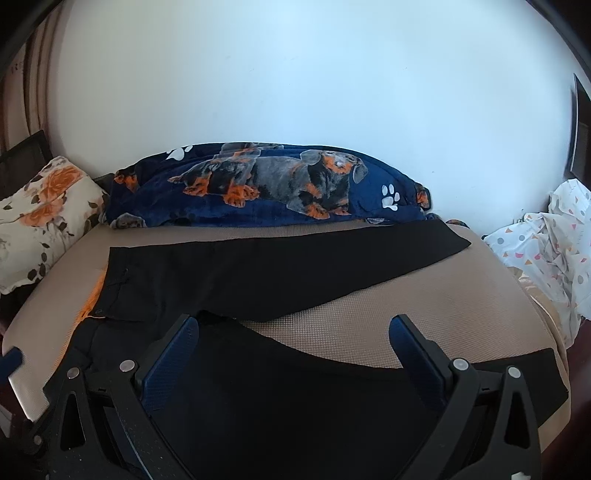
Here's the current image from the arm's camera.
1. For the point at 430,152 and the point at 329,194, which is farther from the camera?
point at 430,152
2. How far off is the point at 108,163 from whoever took this picture (millimetres)? No need to be exact.
548
3. Which object, the point at 328,383 or the point at 287,135, has more distance to the camera?
point at 287,135
4. Can you tell if the point at 377,106 is more than 300 millimeters away from the camera? Answer yes or no.
yes
5. What depth would a depth sensor at the camera report for the point at 206,374 (millimetres)? No need to be exact.
212
